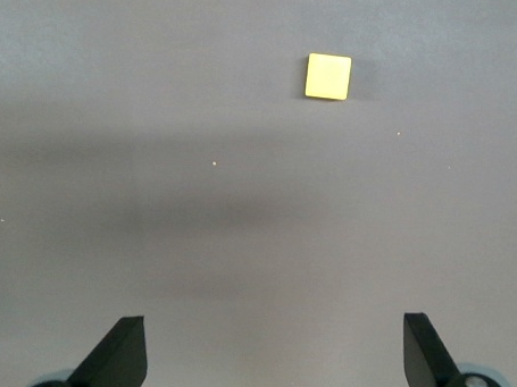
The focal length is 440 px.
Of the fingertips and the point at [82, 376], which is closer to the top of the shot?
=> the fingertips
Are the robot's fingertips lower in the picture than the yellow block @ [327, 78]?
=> yes
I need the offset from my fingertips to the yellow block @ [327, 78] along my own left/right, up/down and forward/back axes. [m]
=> 0.043 metres to the right, 0.117 metres up, 0.375 metres forward
